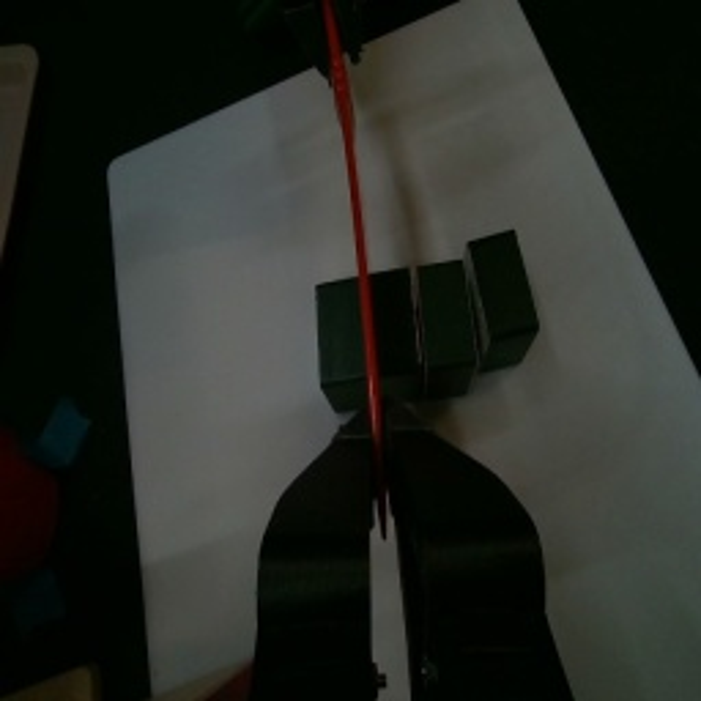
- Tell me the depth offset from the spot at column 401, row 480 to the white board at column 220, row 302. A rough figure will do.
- The gap is 12 centimeters.
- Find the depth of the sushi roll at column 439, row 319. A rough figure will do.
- Roughly 17 centimeters from the viewpoint.
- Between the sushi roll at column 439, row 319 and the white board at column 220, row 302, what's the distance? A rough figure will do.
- ~12 centimeters
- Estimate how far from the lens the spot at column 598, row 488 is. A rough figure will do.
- Approximately 18 centimeters.
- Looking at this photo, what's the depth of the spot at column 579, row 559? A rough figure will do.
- 17 centimeters or so.
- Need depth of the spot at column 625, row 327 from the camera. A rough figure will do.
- The depth is 19 centimeters.
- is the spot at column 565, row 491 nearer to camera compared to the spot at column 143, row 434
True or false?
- true
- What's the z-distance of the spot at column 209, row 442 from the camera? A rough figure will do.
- 20 centimeters from the camera.
